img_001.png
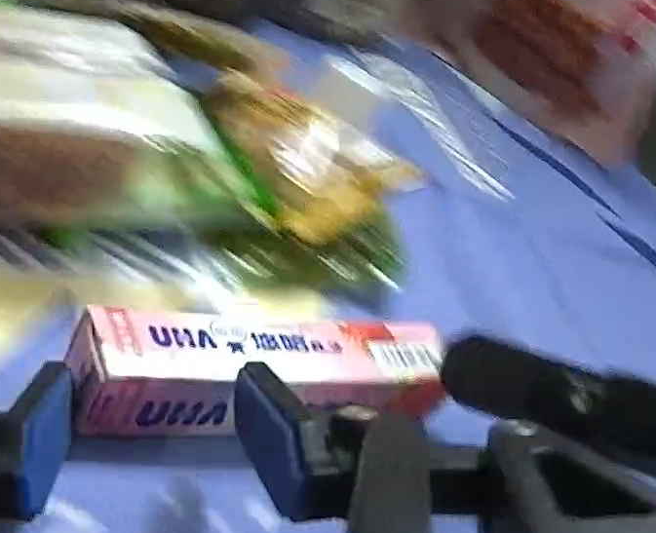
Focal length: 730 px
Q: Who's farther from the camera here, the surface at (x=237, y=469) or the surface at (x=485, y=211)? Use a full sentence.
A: Of the surface at (x=237, y=469) and the surface at (x=485, y=211), the camera is farther from the surface at (x=485, y=211).
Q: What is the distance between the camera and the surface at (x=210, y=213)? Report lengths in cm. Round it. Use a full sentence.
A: The distance from the camera to the surface at (x=210, y=213) is 22cm.
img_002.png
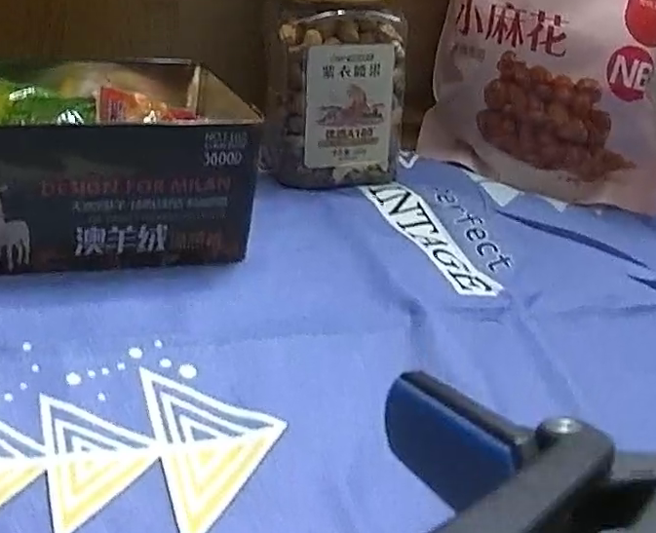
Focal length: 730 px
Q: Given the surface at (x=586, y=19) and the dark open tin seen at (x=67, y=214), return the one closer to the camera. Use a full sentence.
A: In the comparison between the surface at (x=586, y=19) and the dark open tin seen at (x=67, y=214), the closer to the camera is the dark open tin seen at (x=67, y=214).
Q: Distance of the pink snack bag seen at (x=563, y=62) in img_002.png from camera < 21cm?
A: no
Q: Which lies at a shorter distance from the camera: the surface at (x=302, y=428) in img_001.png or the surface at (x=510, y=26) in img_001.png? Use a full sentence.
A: Of the two, the surface at (x=302, y=428) in img_001.png and the surface at (x=510, y=26) in img_001.png, the one nearest the camera is the surface at (x=302, y=428) in img_001.png.
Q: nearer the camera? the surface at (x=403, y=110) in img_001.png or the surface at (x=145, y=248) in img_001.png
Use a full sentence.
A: Between the surface at (x=403, y=110) in img_001.png and the surface at (x=145, y=248) in img_001.png, the lens is nearest to the surface at (x=145, y=248) in img_001.png.
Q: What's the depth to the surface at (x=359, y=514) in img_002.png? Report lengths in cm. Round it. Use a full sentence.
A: The distance between the lens and the surface at (x=359, y=514) in img_002.png is 27cm.
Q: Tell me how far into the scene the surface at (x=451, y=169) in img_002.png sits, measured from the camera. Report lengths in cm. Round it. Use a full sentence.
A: Measured from the camera, the surface at (x=451, y=169) in img_002.png is 55cm away.
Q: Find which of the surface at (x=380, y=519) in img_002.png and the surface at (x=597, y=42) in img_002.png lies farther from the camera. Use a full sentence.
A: Between the surface at (x=380, y=519) in img_002.png and the surface at (x=597, y=42) in img_002.png, the object deeper in the scene is the surface at (x=597, y=42) in img_002.png.
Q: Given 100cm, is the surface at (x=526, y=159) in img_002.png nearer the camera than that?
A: yes
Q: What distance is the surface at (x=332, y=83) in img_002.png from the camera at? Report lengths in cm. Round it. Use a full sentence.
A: The estimated depth of the surface at (x=332, y=83) in img_002.png from the camera is 48cm.
